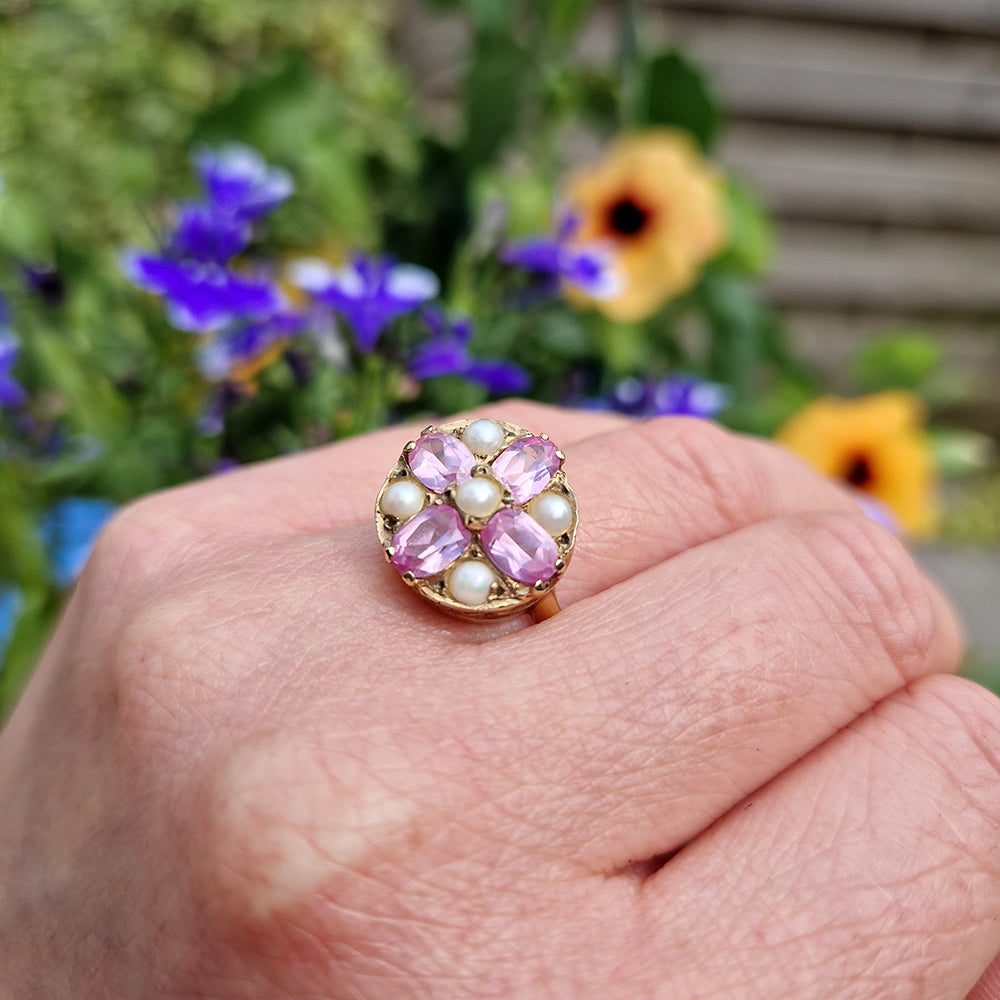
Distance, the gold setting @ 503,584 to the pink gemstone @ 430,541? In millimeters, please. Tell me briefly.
The gold setting @ 503,584 and the pink gemstone @ 430,541 are 7 millimeters apart.
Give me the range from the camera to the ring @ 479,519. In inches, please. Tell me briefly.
Measured from the camera, the ring @ 479,519 is 4.6 inches away.
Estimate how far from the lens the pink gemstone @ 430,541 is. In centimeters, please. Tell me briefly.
The pink gemstone @ 430,541 has a depth from the camera of 11.7 centimeters.
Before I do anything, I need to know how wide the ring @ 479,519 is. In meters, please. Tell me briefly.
The ring @ 479,519 measures 0.016 meters across.
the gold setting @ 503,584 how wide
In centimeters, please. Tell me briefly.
For the gold setting @ 503,584, the width is 1.5 centimeters.
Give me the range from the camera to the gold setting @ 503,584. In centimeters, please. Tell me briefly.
The distance between the lens and the gold setting @ 503,584 is 11.6 centimeters.
